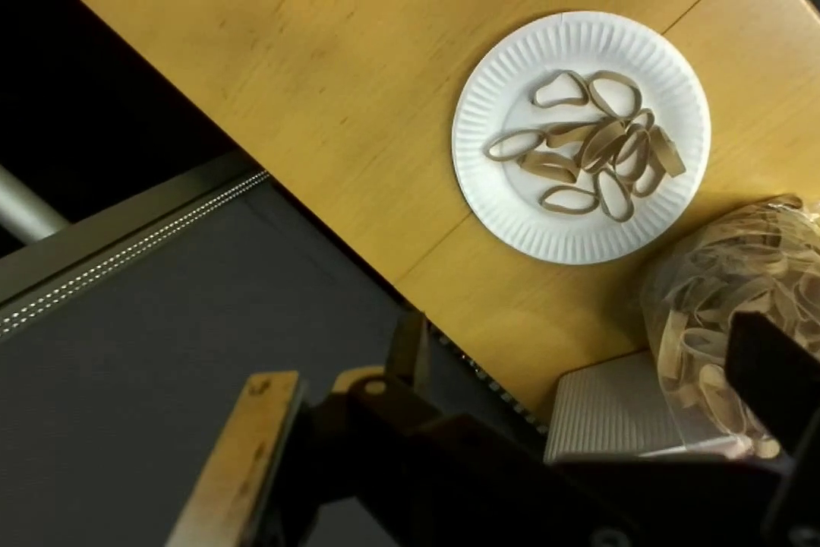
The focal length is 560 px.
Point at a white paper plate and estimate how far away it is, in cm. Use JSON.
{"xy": [587, 42], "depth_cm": 46.7}
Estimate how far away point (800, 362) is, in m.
0.129
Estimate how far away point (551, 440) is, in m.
0.539
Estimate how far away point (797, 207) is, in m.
0.479
